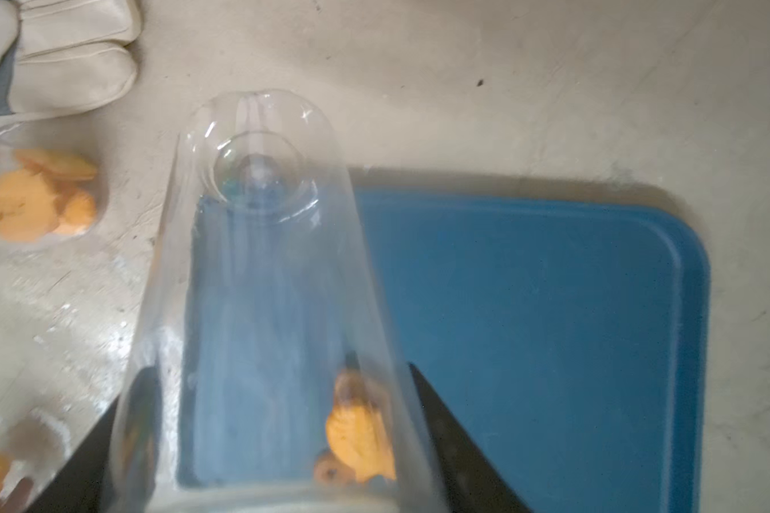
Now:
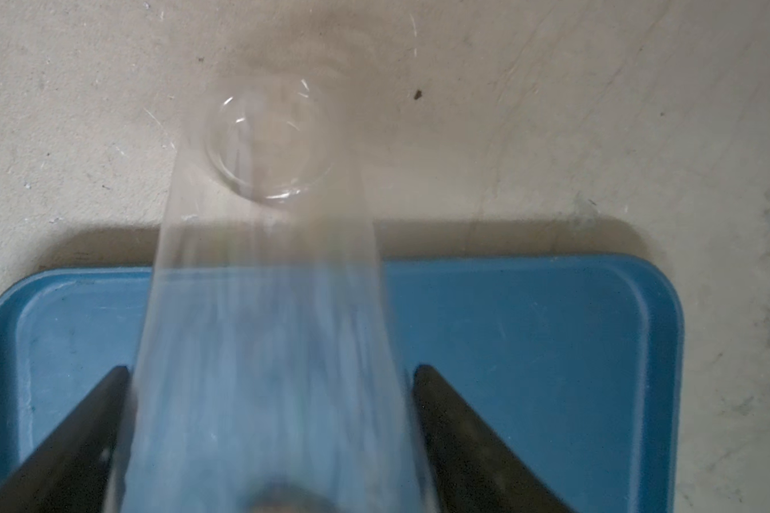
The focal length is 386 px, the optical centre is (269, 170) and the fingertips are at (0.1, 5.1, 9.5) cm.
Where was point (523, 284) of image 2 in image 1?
[563, 227]
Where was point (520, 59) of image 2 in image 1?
[564, 59]
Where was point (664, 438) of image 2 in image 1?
[695, 368]
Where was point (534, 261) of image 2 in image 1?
[574, 210]
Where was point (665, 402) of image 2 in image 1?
[694, 337]
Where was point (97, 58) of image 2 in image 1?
[264, 57]
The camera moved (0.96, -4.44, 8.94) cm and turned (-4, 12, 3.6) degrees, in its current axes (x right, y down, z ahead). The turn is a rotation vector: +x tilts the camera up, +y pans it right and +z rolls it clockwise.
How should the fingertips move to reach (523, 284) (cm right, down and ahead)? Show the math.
Match in image 1: (563, 227)
Lens distortion: small
Without the rotation = (563, 227) rotated by (4, -12, -3.6) degrees = (452, 181)
Shift in y = 181 − 284 = -103 px
Pixels from centre = 181 − 170 = 11 px
Depth = (focal length × move down − pixels from centre × move ahead) / shift = (386 × (-4.44) − 11 × 8.94) / (-103) = (-1713.84 − 98.34) / (-103) = -1812.18 / (-103) = 17.6 cm
Right of the camera ≈ 11.6 cm
Down from the camera ≈ 4.9 cm
From the fingertips = (right, down, depth) − fingertips = (11.6, 4.9, 17.6) − (0.1, 5.1, 9.5) = (11.5, -0.2, 8.1) cm
If I closed now, would that point be between the fingertips? no
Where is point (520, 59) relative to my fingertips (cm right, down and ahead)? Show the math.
Match in image 1: (564, 59)
Lens distortion: small
Without the rotation = (564, 59) rotated by (4, -12, -3.6) degrees = (450, 30)
Shift in x = 450 − 520 = -70 px
Pixels from centre = 450 − 269 = 181 px
Depth = (focal length × move right − pixels from centre × move ahead) / shift = (386 × 0.96 − 181 × 8.94) / (-70) = (370.56 − 1618.14) / (-70) = -1247.58 / (-70) = 17.8 cm
Right of the camera ≈ 11.5 cm
Down from the camera ≈ -4.8 cm
From the fingertips = (right, down, depth) − fingertips = (11.5, -4.8, 17.8) − (0.1, 5.1, 9.5) = (11.4, -9.9, 8.3) cm
If I closed now, would that point be between the fingertips? no
